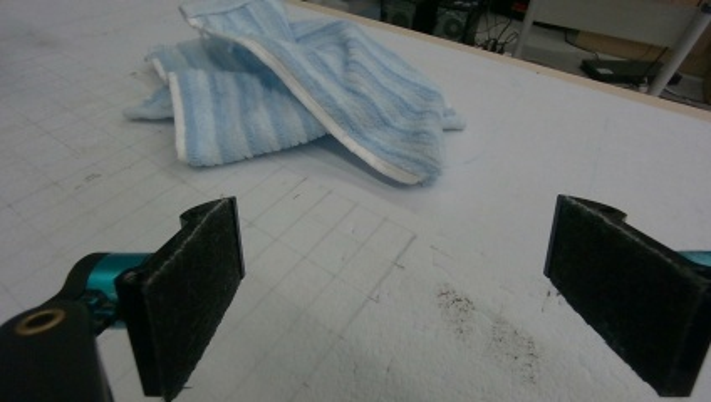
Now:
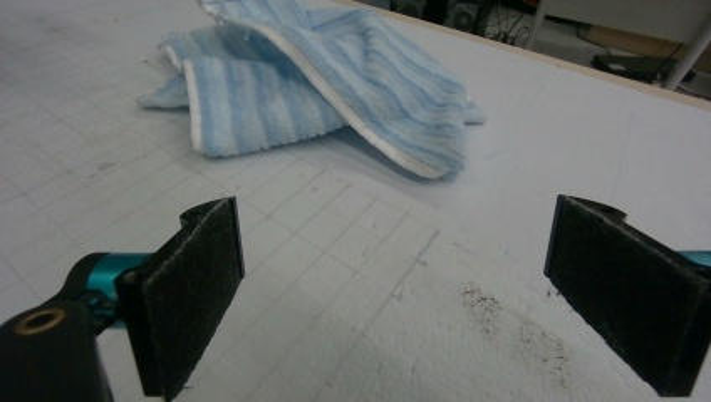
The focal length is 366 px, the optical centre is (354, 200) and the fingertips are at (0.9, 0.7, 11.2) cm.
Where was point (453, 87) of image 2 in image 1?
[431, 95]
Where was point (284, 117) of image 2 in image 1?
[266, 127]
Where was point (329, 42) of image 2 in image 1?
[310, 53]
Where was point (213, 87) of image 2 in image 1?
[198, 99]
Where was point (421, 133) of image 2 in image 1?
[400, 140]
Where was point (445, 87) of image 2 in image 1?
[423, 96]
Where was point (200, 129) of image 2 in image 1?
[184, 140]
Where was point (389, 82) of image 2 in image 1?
[369, 92]
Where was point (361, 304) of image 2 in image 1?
[339, 306]
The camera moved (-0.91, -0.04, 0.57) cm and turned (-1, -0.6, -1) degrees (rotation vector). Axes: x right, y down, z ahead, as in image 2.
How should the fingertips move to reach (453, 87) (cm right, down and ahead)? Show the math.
In image 1: (431, 95)
Lens distortion: small
Corrected for the turn = (431, 95) rotated by (1, 0.6, 1) degrees = (437, 89)
Parallax in x = 437 - 453 = -16 px
Pixels from centre = 437 - 354 = 83 px
Depth = (focal length · move right - pixels from centre · move ahead) / parallax = (366 · (-0.91) - 83 · 0.57) / (-16) = (-333.06 - 47.31) / (-16) = -380.37 / (-16) = 23.8 cm
Right of the camera = (x - centre x) · depth / focal length = (453 - 354) · 23.8 / 366 = 6.4 cm
Down from the camera = (y - centre y) · depth / focal length = (87 - 200) · 23.8 / 366 = -7.3 cm
Offset = (right, down, depth) - fingertips = (6.4, -7.3, 23.8) - (0.9, 0.7, 11.2) = (5.5, -8.0, 12.6) cm
Between the fingers? no
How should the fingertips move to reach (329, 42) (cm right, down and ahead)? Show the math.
In image 1: (310, 53)
Lens distortion: small
Corrected for the turn = (310, 53) rotated by (1, 0.6, 1) degrees = (316, 45)
Parallax in x = 316 - 329 = -13 px
Pixels from centre = 316 - 354 = -38 px
Depth = (focal length · move right - pixels from centre · move ahead) / parallax = (366 · (-0.91) - (-38) · 0.57) / (-13) = (-333.06 - (-21.66)) / (-13) = -311.4 / (-13) = 24.0 cm
Right of the camera = (x - centre x) · depth / focal length = (329 - 354) · 24.0 / 366 = -1.6 cm
Down from the camera = (y - centre y) · depth / focal length = (42 - 200) · 24.0 / 366 = -10.4 cm
Offset = (right, down, depth) - fingertips = (-1.6, -10.4, 24.0) - (0.9, 0.7, 11.2) = (-2.5, -11.1, 12.8) cm
Between the fingers? no
